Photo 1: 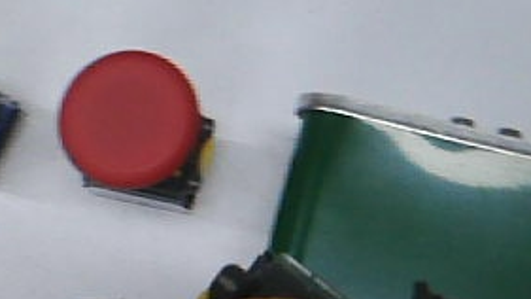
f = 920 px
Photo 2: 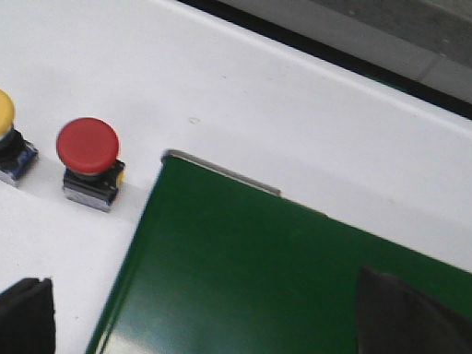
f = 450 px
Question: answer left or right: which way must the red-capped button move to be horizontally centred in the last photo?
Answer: right

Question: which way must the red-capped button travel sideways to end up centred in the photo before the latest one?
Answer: right

